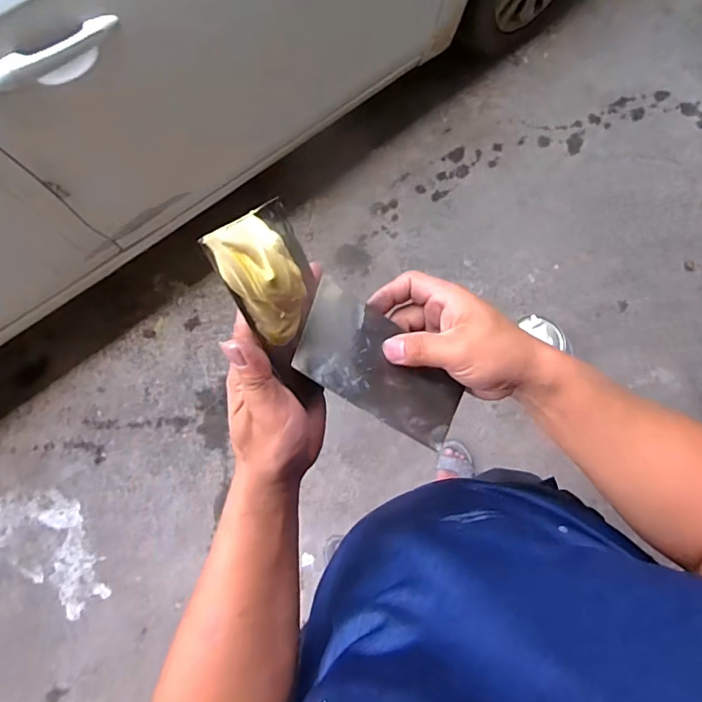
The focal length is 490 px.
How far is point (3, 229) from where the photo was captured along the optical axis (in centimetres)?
122.6

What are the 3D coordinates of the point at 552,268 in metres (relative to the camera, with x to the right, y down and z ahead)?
(0.645, -0.264, 1.520)

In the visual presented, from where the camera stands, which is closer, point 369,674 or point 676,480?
point 369,674

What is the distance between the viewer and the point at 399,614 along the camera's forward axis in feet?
1.073

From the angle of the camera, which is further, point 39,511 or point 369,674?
point 39,511

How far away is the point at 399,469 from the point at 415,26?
1209 millimetres

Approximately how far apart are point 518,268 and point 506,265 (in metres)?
0.040

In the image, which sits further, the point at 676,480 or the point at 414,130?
the point at 414,130

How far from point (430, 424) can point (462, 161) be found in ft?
4.864

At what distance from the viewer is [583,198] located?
156.8 centimetres

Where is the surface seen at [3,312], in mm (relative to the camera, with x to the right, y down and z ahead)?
(-930, -105, 1336)

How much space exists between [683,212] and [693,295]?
0.303m

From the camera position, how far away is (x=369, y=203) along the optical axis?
62.55 inches

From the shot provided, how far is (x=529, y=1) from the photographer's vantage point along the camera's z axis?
5.034 feet

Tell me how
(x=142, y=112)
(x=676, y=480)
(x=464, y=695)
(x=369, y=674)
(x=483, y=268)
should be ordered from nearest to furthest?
(x=464, y=695)
(x=369, y=674)
(x=676, y=480)
(x=142, y=112)
(x=483, y=268)

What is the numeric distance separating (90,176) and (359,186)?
0.827 metres

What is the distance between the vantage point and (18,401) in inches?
59.94

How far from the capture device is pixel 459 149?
1638 mm

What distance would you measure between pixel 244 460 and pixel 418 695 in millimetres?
163

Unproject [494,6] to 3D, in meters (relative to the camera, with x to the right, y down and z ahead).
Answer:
(0.448, -1.077, 1.454)

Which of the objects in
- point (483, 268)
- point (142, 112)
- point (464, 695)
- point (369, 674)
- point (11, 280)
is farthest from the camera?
point (483, 268)

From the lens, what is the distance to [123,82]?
100.8 cm

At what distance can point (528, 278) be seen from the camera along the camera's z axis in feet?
4.956
